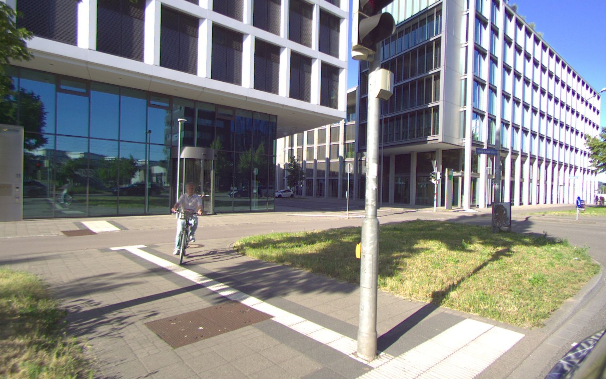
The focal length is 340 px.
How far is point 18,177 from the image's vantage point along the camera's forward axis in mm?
13699

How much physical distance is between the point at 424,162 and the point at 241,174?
3158 centimetres

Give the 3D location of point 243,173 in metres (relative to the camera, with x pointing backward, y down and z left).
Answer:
(-21.87, -0.98, 3.82)

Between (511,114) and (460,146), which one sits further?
(511,114)

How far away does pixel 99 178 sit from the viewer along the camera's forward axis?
54.3 feet

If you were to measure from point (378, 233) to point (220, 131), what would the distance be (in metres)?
12.6

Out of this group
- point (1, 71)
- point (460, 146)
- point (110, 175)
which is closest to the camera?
point (1, 71)

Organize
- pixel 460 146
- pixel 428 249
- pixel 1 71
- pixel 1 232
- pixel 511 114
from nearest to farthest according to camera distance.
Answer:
pixel 1 71
pixel 428 249
pixel 1 232
pixel 460 146
pixel 511 114

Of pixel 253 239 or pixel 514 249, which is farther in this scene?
pixel 253 239

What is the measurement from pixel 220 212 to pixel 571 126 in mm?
72201

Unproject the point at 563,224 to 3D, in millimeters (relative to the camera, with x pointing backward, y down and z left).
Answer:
(-17121, 1610, -12648)

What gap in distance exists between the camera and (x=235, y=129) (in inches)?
840

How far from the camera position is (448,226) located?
50.0 ft

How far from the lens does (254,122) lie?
22.3 m

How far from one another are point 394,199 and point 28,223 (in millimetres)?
42739

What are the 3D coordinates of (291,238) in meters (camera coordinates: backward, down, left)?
(-10.63, 1.43, 0.35)

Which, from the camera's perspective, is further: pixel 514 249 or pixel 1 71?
pixel 514 249

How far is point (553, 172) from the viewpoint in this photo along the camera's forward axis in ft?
191

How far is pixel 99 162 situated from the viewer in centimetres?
1650

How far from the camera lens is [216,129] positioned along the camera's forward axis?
2060cm

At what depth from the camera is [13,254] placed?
813 cm

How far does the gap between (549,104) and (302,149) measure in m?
45.6

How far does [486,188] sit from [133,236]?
39.9 m
